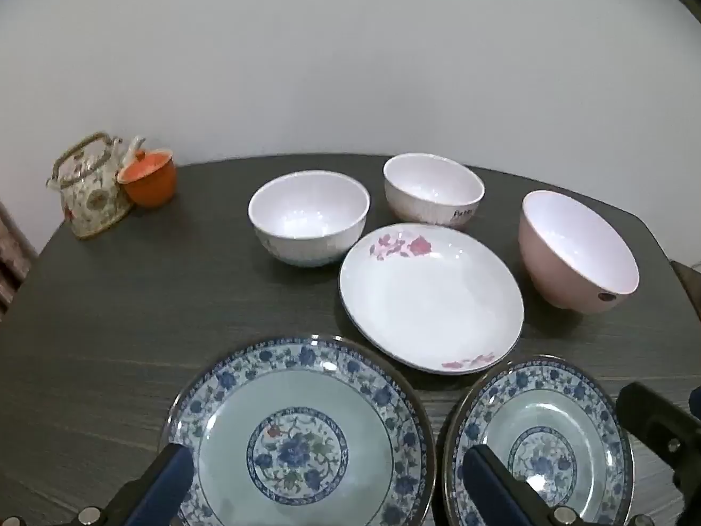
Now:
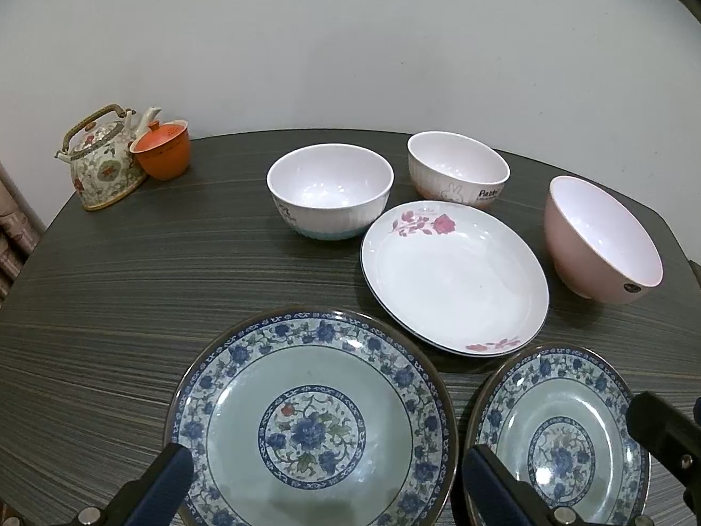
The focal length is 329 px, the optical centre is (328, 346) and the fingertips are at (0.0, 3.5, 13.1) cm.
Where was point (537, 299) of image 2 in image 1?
[511, 315]
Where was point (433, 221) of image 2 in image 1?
[409, 244]
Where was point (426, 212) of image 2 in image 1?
[402, 235]
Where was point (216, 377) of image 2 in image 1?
[205, 401]
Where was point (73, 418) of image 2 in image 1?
[70, 443]
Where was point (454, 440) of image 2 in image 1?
[432, 455]
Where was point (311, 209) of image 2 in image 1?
[290, 239]
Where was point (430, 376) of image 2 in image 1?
[407, 394]
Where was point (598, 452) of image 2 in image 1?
[579, 458]
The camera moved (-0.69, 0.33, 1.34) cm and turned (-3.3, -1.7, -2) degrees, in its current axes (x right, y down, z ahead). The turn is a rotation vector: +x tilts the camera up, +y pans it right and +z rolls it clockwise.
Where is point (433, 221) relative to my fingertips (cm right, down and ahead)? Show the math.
Same point in image 1: (409, 244)
Lens distortion: too large to triangulate
Depth by eye ≈ 29.3 cm
Right of the camera ≈ 10.2 cm
Down from the camera ≈ -12.2 cm
Offset = (right, down, depth) - fingertips = (10.2, -12.2, 29.3) - (0.0, 3.5, 13.1) = (10.2, -15.7, 16.2) cm
Between the fingers? no
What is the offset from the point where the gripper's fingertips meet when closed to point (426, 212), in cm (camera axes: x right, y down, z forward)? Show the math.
Same point in image 1: (402, 235)
Lens distortion: too large to triangulate
Depth by eye ≈ 29.0 cm
Right of the camera ≈ 9.5 cm
Down from the camera ≈ -13.0 cm
Offset = (right, down, depth) - fingertips = (9.5, -13.0, 29.0) - (0.0, 3.5, 13.1) = (9.5, -16.5, 15.9) cm
Between the fingers? no
